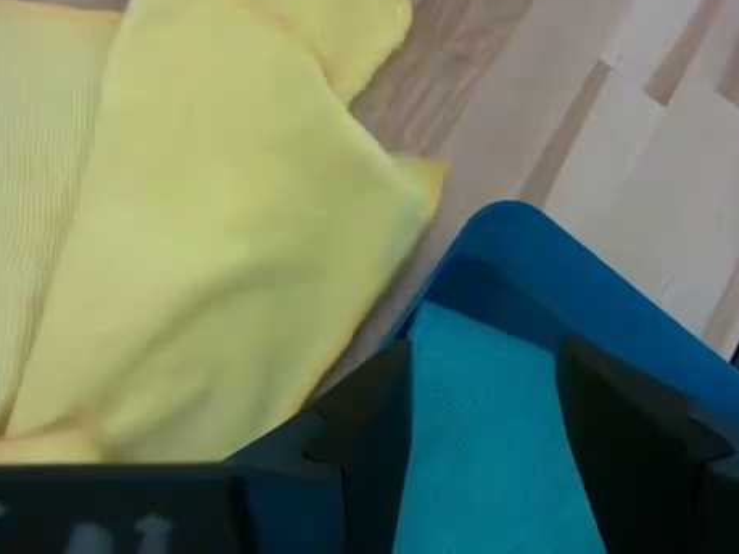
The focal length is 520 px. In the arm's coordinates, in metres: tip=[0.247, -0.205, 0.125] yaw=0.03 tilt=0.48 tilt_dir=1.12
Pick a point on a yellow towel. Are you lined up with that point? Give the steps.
Yellow towel: pixel (8, 55)
Going straight down, the gripper lands at: (392, 333)
Offset right in the picture ≈ -0.157 m
Offset up in the picture ≈ 0.114 m
Picture right, in the arm's axes = (cos(yaw), sin(yaw)) = (cos(0.03), sin(0.03)) = (1.000, 0.030)
Picture up, in the arm's axes = (-sin(yaw), cos(yaw)) = (-0.030, 1.000)
Move = offset right * picture right + offset up * picture up = -0.157 * (1.000, 0.030) + 0.114 * (-0.030, 1.000) = (-0.160, 0.109) m
Goal = tip + move = (0.247, -0.205) + (-0.160, 0.109) = (0.087, -0.096) m
Distance to move = sqrt((-0.160)^2 + 0.109^2) = 0.194 m
Lined up (within 0.02 m)? 0.194 >= 0.02, so no
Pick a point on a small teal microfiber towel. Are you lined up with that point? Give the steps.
Small teal microfiber towel: pixel (496, 498)
Going straight down, the gripper lands at: (392, 333)
Offset right in the picture ≈ 0.047 m
Offset up in the picture ≈ -0.074 m
Picture right, in the arm's axes = (cos(yaw), sin(yaw)) = (cos(0.03), sin(0.03)) = (1.000, 0.030)
Picture up, in the arm's axes = (-sin(yaw), cos(yaw)) = (-0.030, 1.000)
Move = offset right * picture right + offset up * picture up = 0.047 * (1.000, 0.030) + (-0.074) * (-0.030, 1.000) = (0.049, -0.073) m
Goal = tip + move = (0.247, -0.205) + (0.049, -0.073) = (0.296, -0.278) m
Distance to move = sqrt(0.049^2 + (-0.073)^2) = 0.088 m
Lined up (within 0.02 m)? 0.088 >= 0.02, so no
